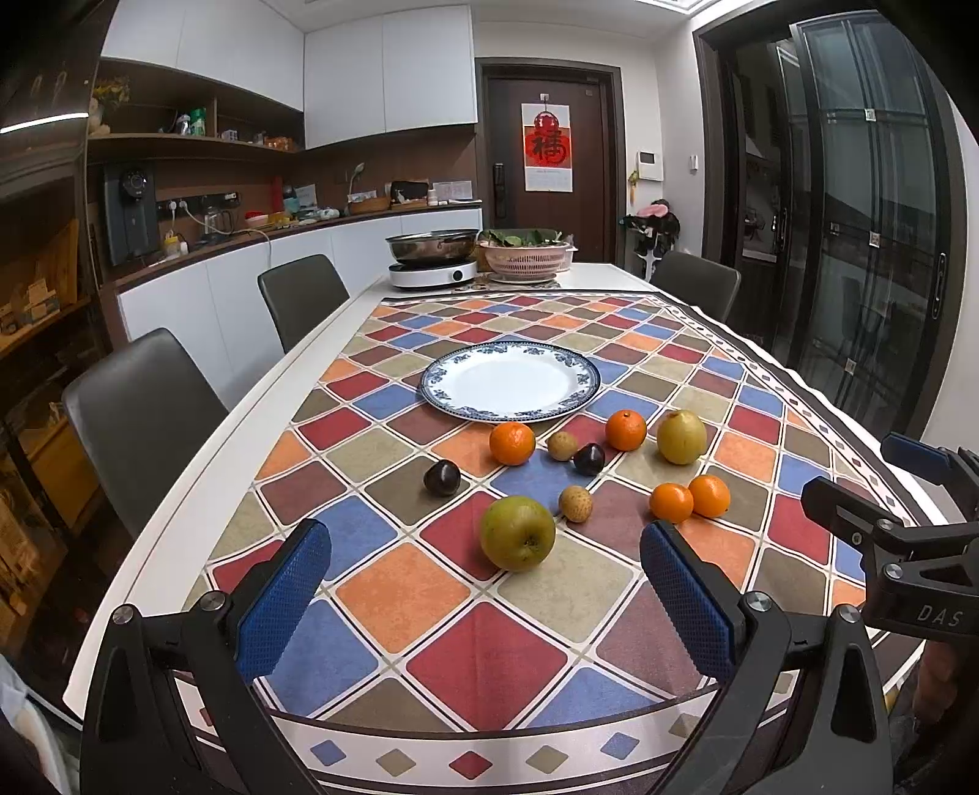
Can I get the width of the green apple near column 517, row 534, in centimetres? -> about 4.7 centimetres
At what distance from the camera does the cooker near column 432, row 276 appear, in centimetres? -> about 92.0 centimetres
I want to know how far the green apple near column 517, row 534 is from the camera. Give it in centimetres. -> about 21.6 centimetres
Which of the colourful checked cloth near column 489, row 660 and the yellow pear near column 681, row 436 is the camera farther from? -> the yellow pear
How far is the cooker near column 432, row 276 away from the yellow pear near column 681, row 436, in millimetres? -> about 791 millimetres
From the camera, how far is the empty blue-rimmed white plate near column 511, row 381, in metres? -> about 0.465 metres
